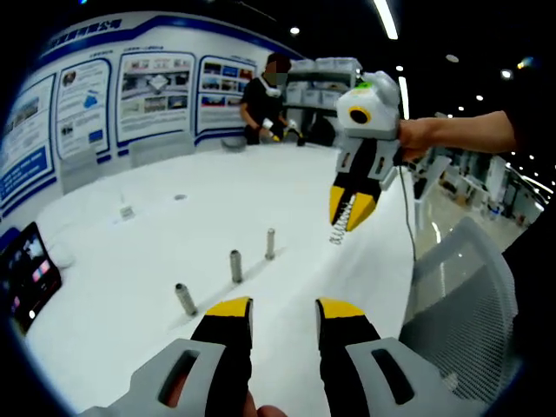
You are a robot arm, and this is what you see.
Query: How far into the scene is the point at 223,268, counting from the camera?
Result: 28.1 cm
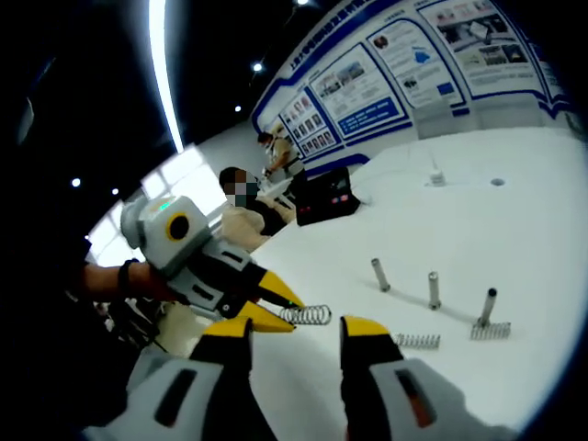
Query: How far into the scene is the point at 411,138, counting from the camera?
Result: 181.0 cm
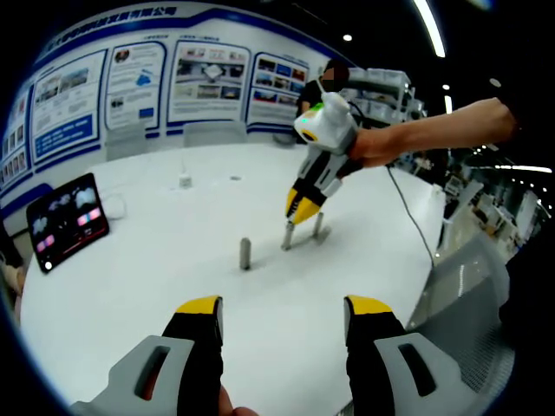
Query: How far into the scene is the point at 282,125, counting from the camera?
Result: 253.2 cm
